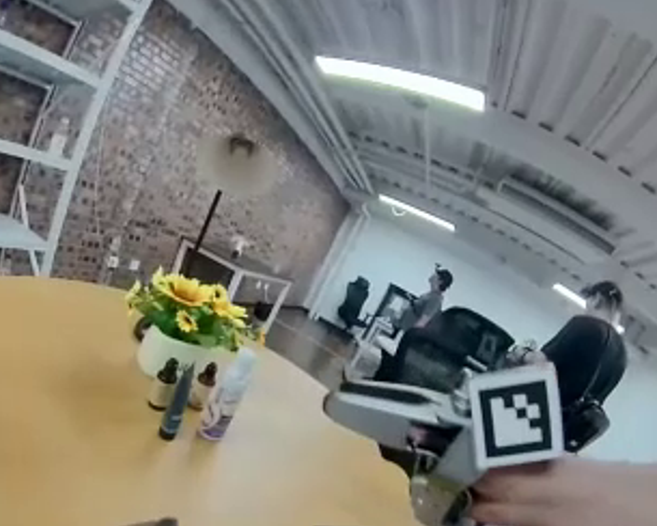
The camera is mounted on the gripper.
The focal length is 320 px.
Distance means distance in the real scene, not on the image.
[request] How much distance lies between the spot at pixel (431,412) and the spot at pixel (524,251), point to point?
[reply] Best guess: 6115 mm.
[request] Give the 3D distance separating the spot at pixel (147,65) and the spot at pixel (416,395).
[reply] Around 2781 mm.
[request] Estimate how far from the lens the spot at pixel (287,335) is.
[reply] The spot at pixel (287,335) sits about 4310 mm away.
